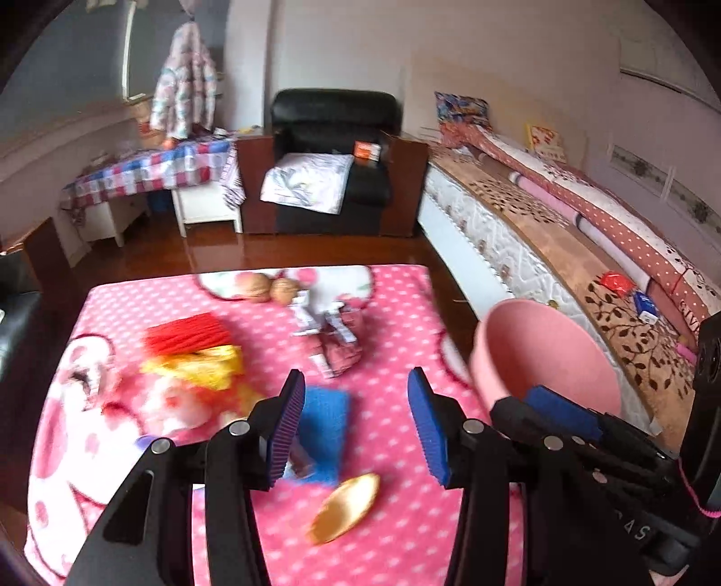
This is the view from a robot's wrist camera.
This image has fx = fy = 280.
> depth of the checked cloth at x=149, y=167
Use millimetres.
approximately 994 mm
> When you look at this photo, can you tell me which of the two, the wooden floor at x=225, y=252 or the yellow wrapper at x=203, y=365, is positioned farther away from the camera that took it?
the wooden floor
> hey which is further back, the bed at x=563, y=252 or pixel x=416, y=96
pixel x=416, y=96
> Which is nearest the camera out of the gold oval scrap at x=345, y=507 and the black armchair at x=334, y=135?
the gold oval scrap
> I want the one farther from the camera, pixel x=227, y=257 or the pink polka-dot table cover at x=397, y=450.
pixel x=227, y=257
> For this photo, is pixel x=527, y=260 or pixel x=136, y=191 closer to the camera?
pixel x=527, y=260
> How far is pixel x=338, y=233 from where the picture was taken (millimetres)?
approximately 1412 mm
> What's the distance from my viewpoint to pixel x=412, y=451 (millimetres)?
approximately 213 mm
